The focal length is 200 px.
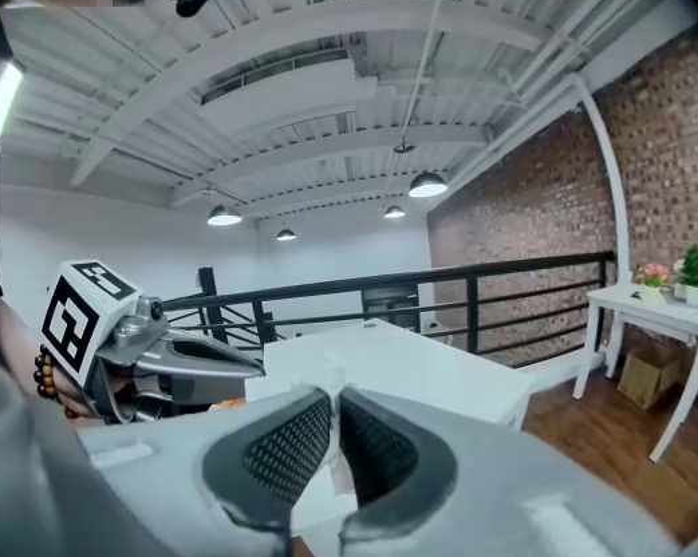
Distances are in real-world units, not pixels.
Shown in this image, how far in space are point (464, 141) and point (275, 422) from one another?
12.557ft

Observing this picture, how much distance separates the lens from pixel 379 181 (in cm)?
455.3

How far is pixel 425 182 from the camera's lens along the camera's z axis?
239.8 cm

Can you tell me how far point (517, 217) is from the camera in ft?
7.93

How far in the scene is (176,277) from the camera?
9.968 ft

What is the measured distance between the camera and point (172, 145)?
189.1 cm

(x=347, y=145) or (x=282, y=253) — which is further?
(x=282, y=253)

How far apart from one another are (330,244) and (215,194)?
329.4cm

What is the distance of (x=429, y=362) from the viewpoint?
1.901ft

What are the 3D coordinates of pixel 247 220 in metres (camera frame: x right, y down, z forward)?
(-3.042, -1.781, 5.581)

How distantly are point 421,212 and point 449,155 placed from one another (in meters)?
2.25

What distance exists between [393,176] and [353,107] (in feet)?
9.75

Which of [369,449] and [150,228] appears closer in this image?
[369,449]

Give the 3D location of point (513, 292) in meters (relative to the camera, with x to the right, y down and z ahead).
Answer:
(2.532, 0.195, 2.664)

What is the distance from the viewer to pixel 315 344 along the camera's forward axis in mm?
847

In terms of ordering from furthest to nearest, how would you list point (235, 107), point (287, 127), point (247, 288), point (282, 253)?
point (282, 253) > point (247, 288) > point (287, 127) > point (235, 107)

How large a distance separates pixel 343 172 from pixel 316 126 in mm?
1606

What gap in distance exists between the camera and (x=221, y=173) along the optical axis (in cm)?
284.9

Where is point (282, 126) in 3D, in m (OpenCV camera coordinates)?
(-0.716, -1.694, 1.888)

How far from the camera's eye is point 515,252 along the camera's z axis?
257.6 cm

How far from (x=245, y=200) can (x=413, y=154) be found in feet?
13.02

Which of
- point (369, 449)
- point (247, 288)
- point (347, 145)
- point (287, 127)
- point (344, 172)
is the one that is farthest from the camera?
point (247, 288)

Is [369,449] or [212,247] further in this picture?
[212,247]
